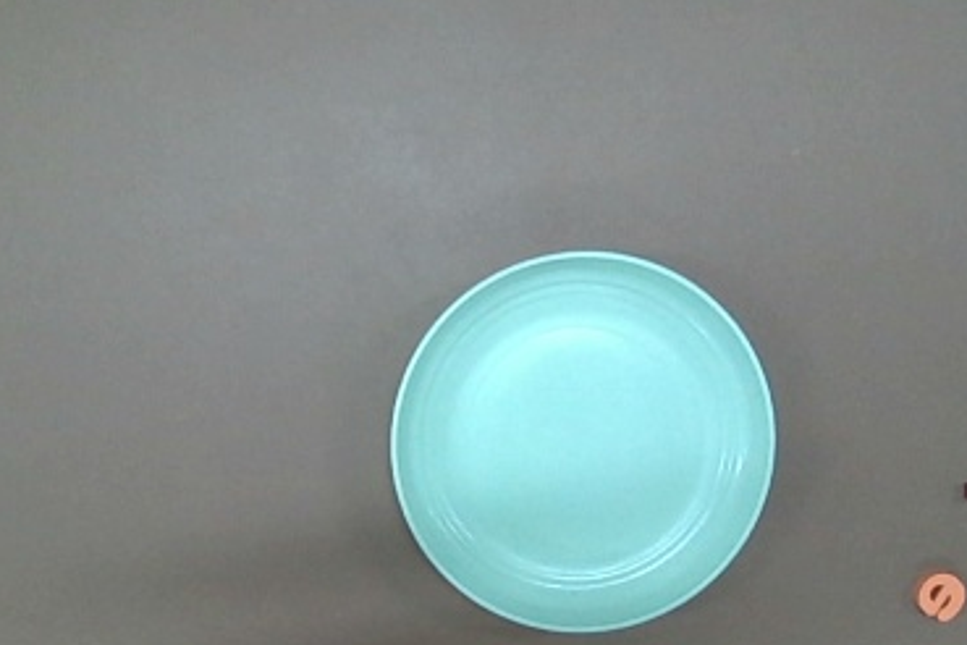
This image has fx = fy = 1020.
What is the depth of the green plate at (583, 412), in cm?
52.2
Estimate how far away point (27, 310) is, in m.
0.534
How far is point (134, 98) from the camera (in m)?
0.523
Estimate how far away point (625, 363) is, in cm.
53.5
